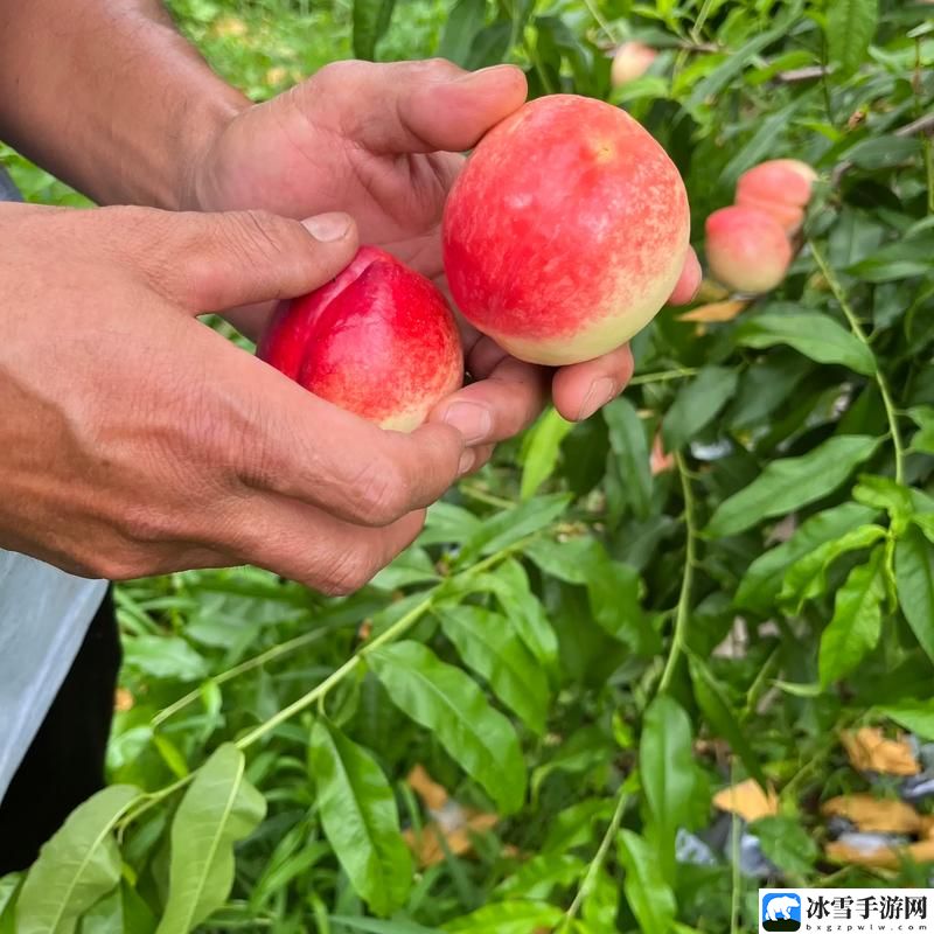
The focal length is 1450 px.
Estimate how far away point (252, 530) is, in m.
0.45
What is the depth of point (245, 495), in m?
0.45
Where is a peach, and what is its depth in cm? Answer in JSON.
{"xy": [564, 230], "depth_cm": 46.3}
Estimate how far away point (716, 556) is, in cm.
60.7
